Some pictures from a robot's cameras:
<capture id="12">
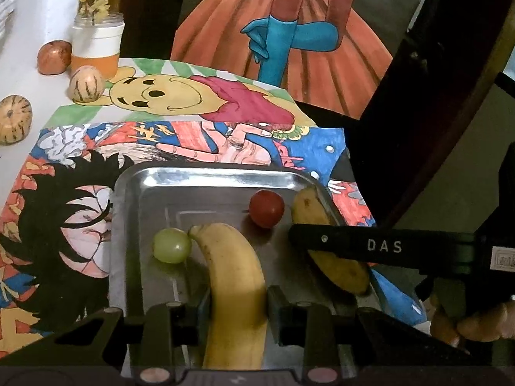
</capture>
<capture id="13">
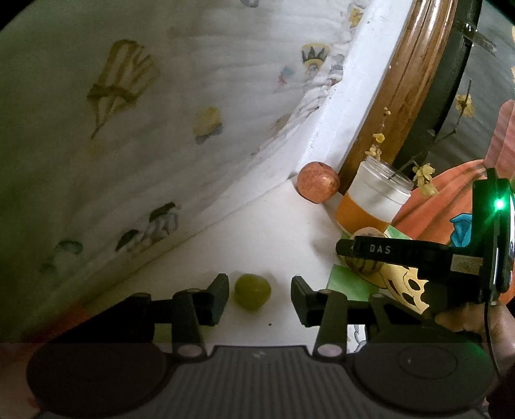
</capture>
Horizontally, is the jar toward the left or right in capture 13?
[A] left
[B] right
[B]
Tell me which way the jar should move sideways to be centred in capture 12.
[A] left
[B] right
[B]
